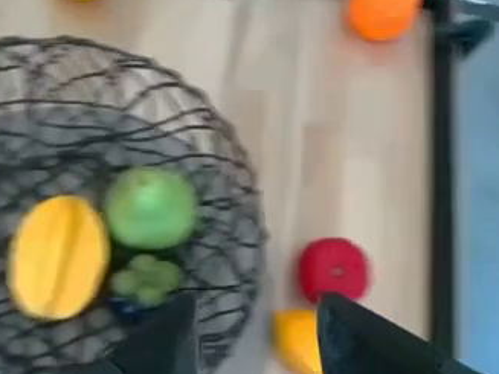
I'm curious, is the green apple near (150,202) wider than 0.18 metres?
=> no
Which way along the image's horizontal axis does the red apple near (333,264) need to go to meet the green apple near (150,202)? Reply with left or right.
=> left
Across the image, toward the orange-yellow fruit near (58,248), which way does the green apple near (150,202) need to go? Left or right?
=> left
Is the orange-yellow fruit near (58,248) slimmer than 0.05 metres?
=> no
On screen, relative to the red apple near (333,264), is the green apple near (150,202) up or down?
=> up
